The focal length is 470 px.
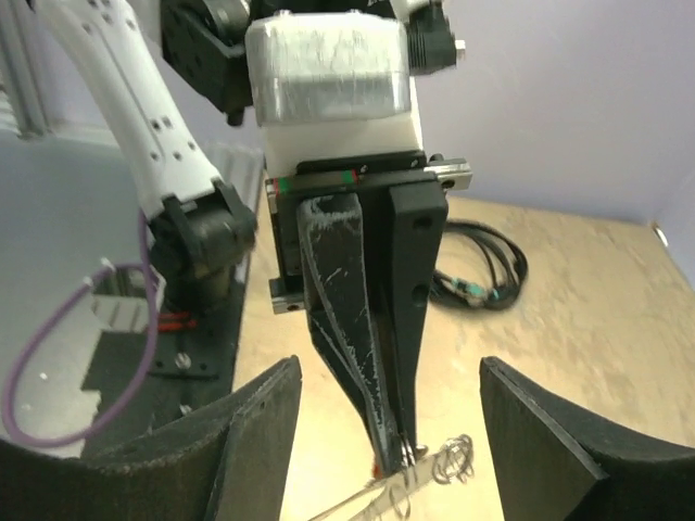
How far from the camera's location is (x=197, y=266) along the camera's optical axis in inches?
16.79

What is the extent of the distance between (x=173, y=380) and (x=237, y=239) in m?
0.15

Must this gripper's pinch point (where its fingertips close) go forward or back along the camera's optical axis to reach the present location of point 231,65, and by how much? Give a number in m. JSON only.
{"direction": "forward", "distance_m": 0.091}

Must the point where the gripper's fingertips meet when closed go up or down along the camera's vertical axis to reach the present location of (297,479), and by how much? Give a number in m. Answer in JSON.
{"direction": "down", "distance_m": 0.169}

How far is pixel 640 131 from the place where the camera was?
724 mm

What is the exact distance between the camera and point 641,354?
60.4 cm

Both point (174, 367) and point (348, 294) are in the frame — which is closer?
point (348, 294)

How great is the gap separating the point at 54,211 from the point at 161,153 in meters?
0.26

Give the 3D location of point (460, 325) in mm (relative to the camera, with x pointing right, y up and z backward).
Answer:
(144, -82, -585)

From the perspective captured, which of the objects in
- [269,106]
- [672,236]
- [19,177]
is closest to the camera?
[269,106]

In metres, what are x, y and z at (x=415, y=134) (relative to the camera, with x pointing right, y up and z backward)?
(0.025, 0.047, -0.173)

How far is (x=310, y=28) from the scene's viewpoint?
0.395ft

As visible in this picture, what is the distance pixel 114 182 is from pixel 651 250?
852 mm

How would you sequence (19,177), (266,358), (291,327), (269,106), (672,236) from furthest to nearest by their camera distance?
(672,236), (19,177), (291,327), (266,358), (269,106)

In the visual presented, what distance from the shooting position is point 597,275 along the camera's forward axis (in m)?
0.71

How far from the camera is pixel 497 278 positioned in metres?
0.65

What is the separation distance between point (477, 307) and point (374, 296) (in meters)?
0.44

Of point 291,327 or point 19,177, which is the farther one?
point 19,177

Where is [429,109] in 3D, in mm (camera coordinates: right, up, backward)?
(122, 224, -691)

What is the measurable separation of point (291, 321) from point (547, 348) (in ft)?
1.07

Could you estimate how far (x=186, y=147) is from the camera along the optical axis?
1.414ft

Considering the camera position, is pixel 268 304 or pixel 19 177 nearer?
pixel 268 304

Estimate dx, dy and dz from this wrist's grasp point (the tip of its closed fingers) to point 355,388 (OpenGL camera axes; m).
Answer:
(-0.010, -0.031, -0.072)

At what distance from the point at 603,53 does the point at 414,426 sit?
0.66m

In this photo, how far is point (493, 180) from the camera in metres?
0.79

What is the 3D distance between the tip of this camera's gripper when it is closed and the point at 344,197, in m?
0.06

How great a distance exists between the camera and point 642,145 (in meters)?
0.74
